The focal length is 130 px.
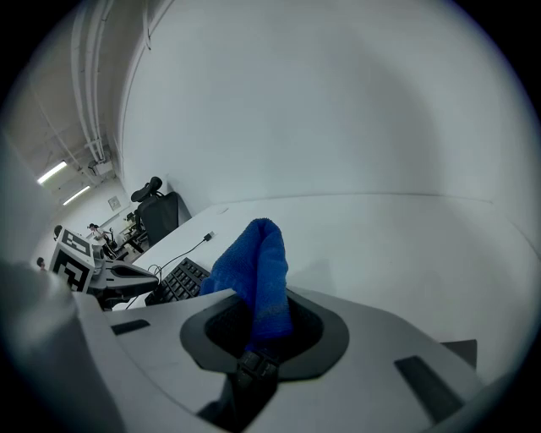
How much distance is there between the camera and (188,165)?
2.011ft

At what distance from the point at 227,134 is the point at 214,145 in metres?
0.092

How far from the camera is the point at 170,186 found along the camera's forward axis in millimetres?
856

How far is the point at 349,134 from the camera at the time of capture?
0.811 feet

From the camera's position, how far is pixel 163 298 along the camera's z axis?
0.164 m

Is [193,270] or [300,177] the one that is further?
[300,177]

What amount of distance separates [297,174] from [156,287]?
455 millimetres

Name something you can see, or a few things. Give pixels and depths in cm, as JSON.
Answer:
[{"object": "cloth", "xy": [256, 272], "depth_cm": 9.4}]

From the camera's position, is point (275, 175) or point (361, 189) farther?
point (275, 175)

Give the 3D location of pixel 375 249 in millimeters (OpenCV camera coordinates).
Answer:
(162, 42, 158)

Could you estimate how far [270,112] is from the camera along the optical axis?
304mm

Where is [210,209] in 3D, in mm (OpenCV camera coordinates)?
(-297, -66, 622)

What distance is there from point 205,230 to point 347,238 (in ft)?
1.339

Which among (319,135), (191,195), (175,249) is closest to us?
(319,135)

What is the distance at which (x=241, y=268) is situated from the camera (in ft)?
0.296

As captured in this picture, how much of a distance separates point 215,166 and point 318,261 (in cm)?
55.6

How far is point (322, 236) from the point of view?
0.732 feet

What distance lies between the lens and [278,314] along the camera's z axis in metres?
0.068
